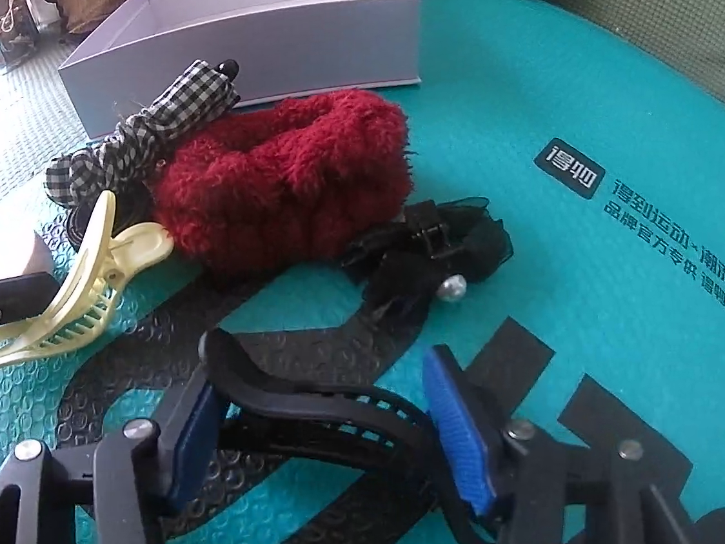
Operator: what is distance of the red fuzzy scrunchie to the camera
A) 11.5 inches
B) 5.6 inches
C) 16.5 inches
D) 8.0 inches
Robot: B) 5.6 inches
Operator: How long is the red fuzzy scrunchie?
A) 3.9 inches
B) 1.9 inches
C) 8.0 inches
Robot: A) 3.9 inches
